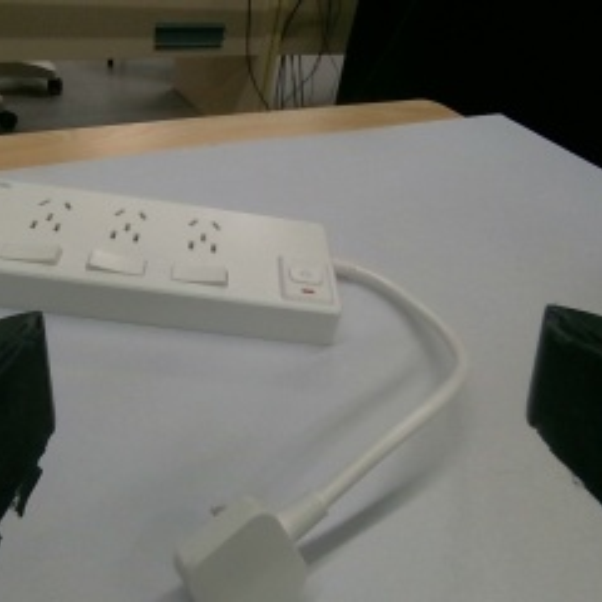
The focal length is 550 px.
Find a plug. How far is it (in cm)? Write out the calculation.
Pixel: (239, 560)
Edge pixels: (179, 549), (294, 549)
Apparent size = 294 - 179 = 115 px
True size ≈ 3.9 cm
Distance from the camera = focal length * true size / apparent size = 550 * 3.9 / 115 = 18.7 cm
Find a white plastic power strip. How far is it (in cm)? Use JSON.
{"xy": [46, 247], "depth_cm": 28.4}
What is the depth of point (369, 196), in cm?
44.0
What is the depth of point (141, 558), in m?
0.201
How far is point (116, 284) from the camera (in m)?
0.276
